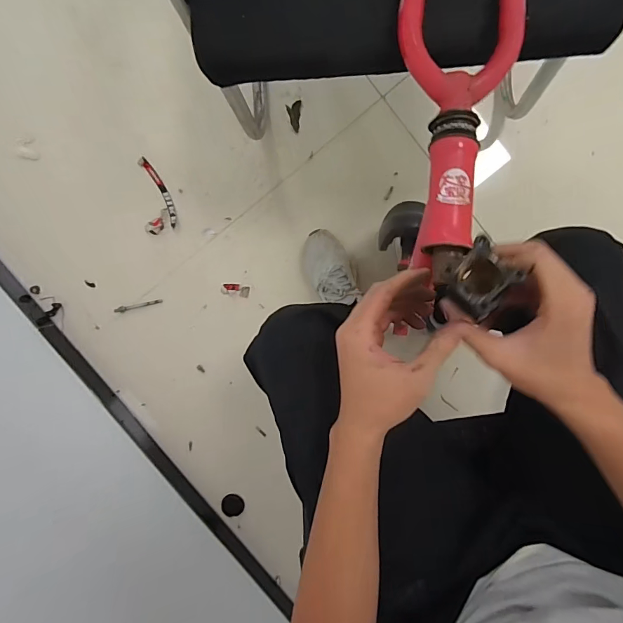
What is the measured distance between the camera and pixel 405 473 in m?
0.466

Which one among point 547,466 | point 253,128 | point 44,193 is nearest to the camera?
point 547,466

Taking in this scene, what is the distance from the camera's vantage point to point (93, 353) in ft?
3.302

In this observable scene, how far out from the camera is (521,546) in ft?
1.352

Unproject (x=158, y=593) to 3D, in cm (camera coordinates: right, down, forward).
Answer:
(-31.6, 59.0, 89.2)

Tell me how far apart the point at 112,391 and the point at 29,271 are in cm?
33.9

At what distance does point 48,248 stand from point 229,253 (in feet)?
1.393

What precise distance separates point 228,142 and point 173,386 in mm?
579

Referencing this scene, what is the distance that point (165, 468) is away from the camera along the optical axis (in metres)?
0.971

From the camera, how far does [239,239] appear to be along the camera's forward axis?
93.7cm

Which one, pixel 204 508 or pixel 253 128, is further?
pixel 204 508

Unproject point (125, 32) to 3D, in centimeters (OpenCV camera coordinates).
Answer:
(-39.7, -60.4, 89.2)

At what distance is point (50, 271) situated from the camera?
997 mm

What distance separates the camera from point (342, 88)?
868mm

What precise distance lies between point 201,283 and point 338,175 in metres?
0.397

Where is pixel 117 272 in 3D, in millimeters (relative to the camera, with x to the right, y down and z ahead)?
(-447, -94, 982)

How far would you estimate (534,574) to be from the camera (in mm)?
383

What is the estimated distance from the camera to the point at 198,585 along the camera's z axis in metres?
0.939

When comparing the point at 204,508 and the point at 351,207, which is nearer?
the point at 351,207

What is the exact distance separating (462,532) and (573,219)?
0.718m

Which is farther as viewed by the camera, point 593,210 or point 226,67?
point 593,210

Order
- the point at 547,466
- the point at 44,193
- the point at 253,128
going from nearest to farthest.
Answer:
the point at 547,466 → the point at 253,128 → the point at 44,193

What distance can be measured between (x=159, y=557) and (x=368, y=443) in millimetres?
807
